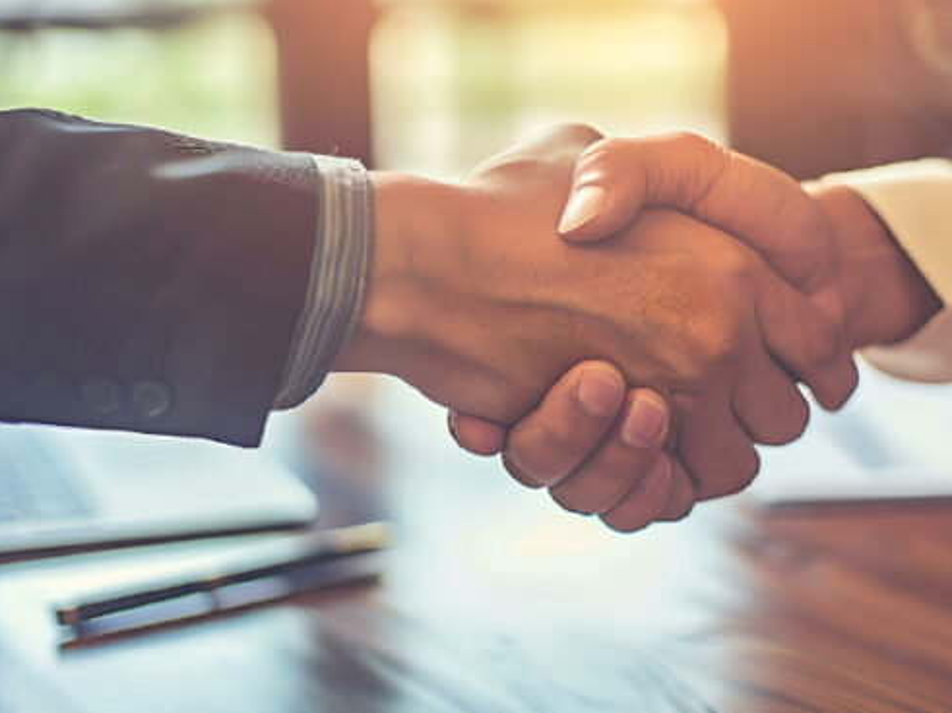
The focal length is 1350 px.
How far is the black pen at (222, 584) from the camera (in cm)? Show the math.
Edge pixels: (56, 624), (389, 544)
Real size across the line of sight ≈ 17.3 cm
Size in the image = √((389 − 56)² + (624 − 544)²) = 342 px
Depth = focal length × real size / size in the image = 1350 × 17.3 / 342 = 68.3 cm
